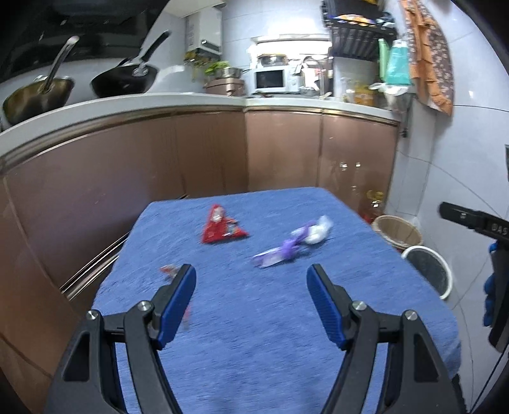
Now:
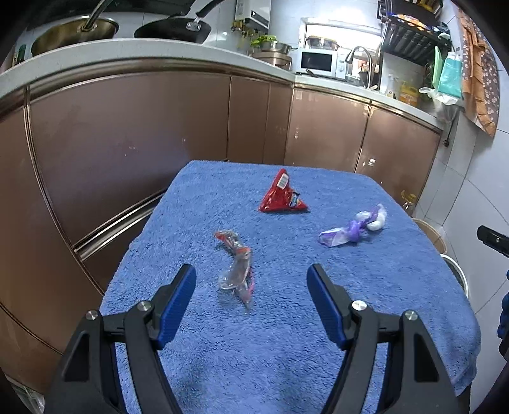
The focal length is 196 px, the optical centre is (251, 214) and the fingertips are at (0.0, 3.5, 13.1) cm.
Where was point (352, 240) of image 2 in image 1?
[287, 258]
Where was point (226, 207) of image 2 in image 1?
[175, 243]
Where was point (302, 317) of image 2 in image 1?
[230, 332]
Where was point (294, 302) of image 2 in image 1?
[224, 320]
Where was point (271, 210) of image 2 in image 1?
[212, 241]
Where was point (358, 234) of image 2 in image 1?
[291, 252]
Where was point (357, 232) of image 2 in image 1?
[289, 250]
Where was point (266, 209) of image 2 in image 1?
[207, 241]
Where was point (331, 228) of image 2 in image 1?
[267, 249]
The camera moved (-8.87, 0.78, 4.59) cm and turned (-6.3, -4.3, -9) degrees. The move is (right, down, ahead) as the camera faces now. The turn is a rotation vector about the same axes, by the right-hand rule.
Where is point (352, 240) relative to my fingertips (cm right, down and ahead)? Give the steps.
Match in image 1: (287, 258)
Lens distortion: too large to triangulate
Depth ≈ 29.1 cm
Right of the camera ≈ 16.7 cm
Down from the camera ≈ 4.3 cm
Offset = (right, down, depth) - fingertips = (16.7, 4.3, 29.1) - (0.0, 3.5, 13.1) = (16.7, 0.8, 16.0) cm
Would the fingertips close on that exact spot? no
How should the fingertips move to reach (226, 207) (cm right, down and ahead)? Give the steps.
Match in image 1: (175, 243)
Lens distortion: too large to triangulate
Depth ≈ 35.9 cm
Right of the camera = (x - centre x) · depth / focal length = (226 - 251) · 35.9 / 196 = -4.6 cm
Down from the camera = (y - centre y) · depth / focal length = (207 - 214) · 35.9 / 196 = -1.3 cm
Offset = (right, down, depth) - fingertips = (-4.6, -1.3, 35.9) - (0.0, 3.5, 13.1) = (-4.6, -4.8, 22.8) cm
Would the fingertips close on that exact spot? no
